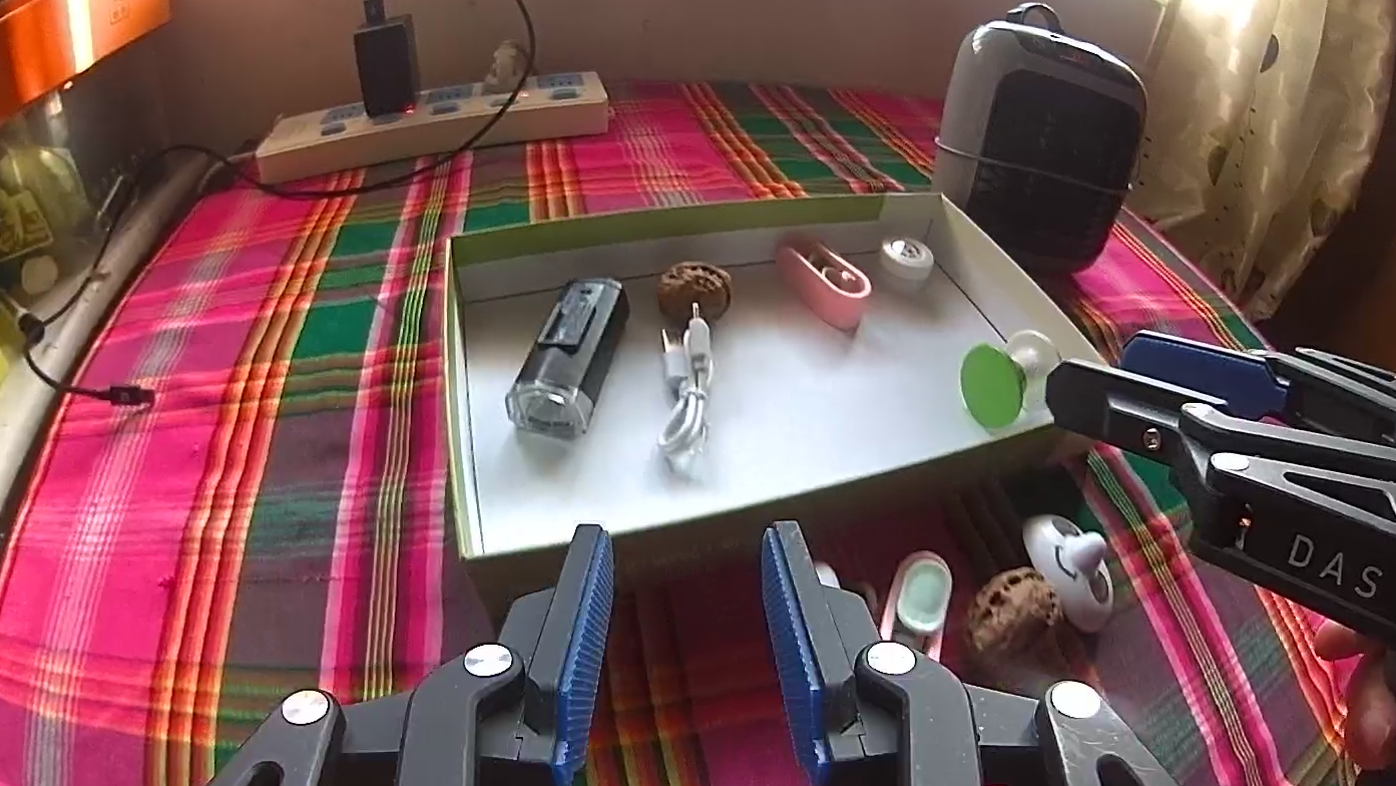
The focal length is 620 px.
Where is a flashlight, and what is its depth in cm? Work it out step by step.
Position in the image: (571, 355)
Edges: (533, 342), (607, 369)
Size in pixels = √((607 - 533)² + (369 - 342)²) = 79 px
Actual size ≈ 2.7 cm
Distance = focal length × actual size / size in pixels = 620 × 2.7 / 79 = 21.2 cm
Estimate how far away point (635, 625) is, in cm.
16.4
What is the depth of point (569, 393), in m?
0.20
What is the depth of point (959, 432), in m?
0.22
